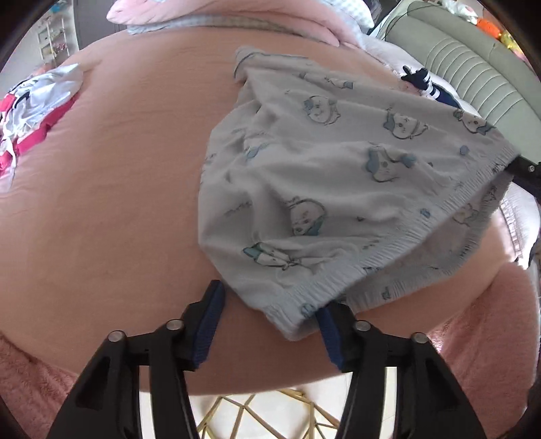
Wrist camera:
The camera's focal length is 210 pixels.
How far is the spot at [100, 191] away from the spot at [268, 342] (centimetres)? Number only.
17

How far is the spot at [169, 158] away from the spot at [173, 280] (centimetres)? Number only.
10

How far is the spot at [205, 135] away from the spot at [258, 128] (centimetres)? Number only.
5

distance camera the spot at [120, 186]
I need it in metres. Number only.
0.13

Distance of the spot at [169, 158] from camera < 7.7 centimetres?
No.

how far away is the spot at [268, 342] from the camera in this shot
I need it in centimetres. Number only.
11

